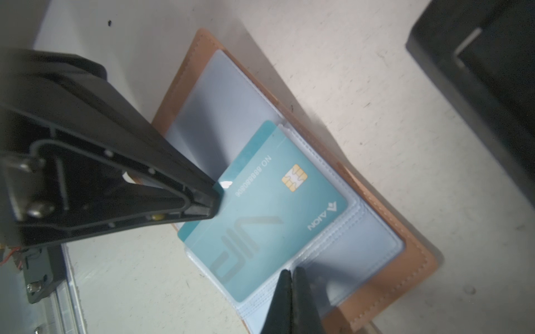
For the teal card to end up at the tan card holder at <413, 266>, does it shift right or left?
right
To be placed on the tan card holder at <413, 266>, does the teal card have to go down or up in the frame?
down
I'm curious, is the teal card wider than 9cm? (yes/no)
no
